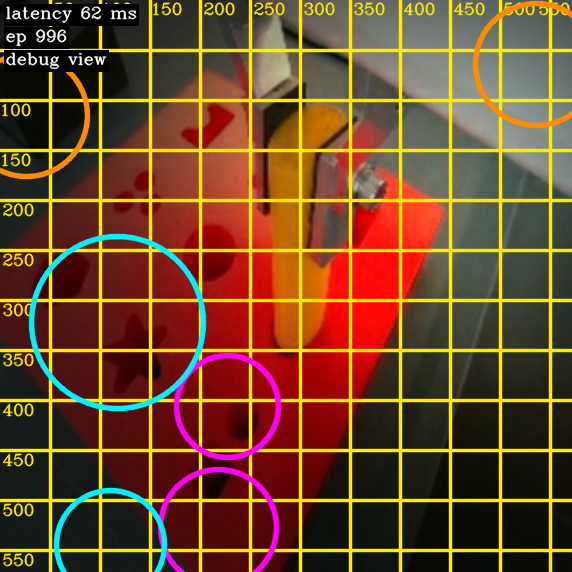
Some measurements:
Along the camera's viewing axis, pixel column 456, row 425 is 9.0 inches out.
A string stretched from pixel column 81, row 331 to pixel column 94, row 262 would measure 1.5 inches.
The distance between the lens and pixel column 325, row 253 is 5.3 inches.
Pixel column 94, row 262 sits 9.0 inches from the camera.
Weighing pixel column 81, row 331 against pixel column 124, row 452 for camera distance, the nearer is pixel column 124, row 452.
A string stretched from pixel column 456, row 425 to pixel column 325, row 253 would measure 6.2 inches.
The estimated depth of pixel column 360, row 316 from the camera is 8.4 inches.
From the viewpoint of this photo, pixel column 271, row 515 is 6.6 inches away.
